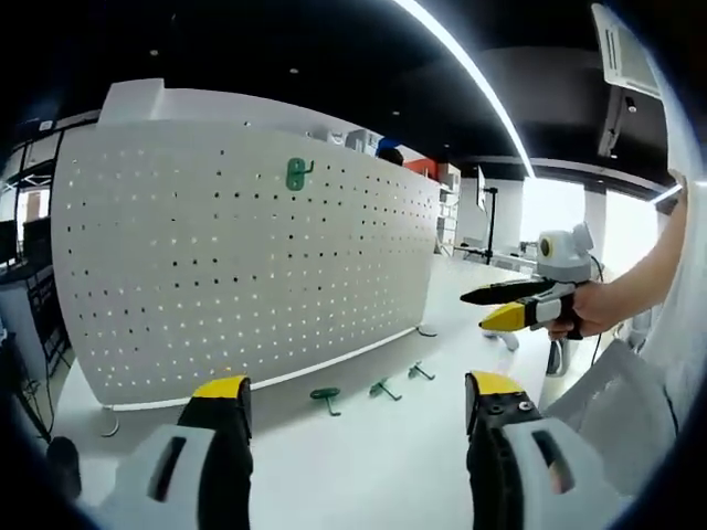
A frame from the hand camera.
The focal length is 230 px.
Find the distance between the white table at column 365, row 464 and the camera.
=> Approx. 0.7 ft.
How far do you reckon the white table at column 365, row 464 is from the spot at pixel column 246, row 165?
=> Approx. 1.2 ft.
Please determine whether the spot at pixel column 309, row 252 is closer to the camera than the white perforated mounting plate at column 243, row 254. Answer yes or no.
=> No.
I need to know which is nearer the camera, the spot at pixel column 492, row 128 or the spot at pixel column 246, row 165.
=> The spot at pixel column 246, row 165.
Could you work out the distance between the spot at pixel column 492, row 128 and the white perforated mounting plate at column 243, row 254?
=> Approx. 13.8 ft.
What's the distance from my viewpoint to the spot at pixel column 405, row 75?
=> Approx. 6.5 ft.
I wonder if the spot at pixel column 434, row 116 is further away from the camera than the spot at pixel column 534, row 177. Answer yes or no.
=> No.
